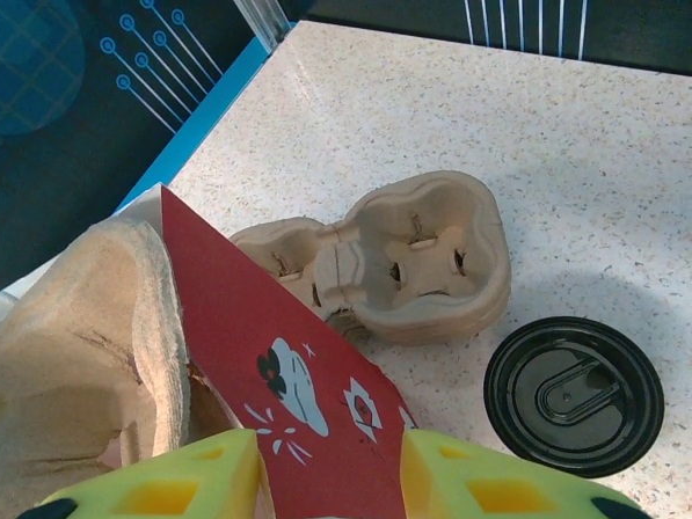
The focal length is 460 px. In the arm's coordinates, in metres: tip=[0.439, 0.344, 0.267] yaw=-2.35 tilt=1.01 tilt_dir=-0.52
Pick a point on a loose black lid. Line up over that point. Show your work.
Loose black lid: at (573, 396)
Where the gripper would land: (479, 503)
Error right in the image: about 0.067 m
Error up in the image: about 0.053 m
Image right, in the arm's axes = (cos(yaw), sin(yaw)) = (cos(-2.35), sin(-2.35)) = (-0.703, -0.711)
Image up, in the arm's axes = (-sin(yaw), cos(yaw)) = (0.711, -0.703)
Move = error right * image right + error up * image up = 0.067 * (-0.703, -0.711) + 0.053 * (0.711, -0.703) = (-0.009, -0.085) m
Goal = tip + move = (0.439, 0.344) + (-0.009, -0.085) = (0.430, 0.259) m
Length of the move = sqrt((-0.009)^2 + (-0.085)^2) = 0.085 m
Lined up already (within 0.02 m)? 0.085 >= 0.02, so no
